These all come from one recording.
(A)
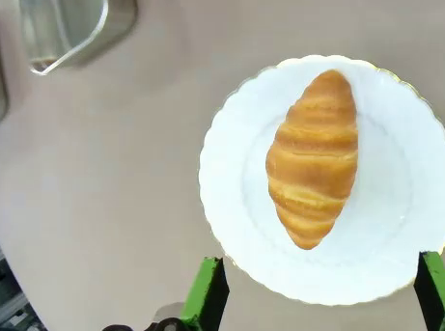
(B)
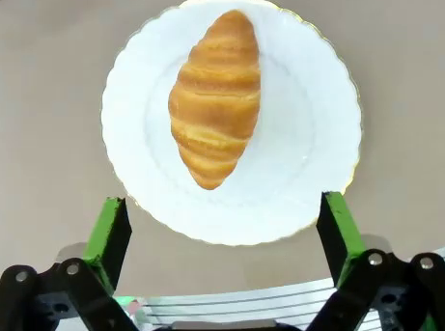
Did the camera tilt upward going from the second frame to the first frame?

yes

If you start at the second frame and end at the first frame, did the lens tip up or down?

up

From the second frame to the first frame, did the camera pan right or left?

left

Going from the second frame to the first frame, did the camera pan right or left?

left

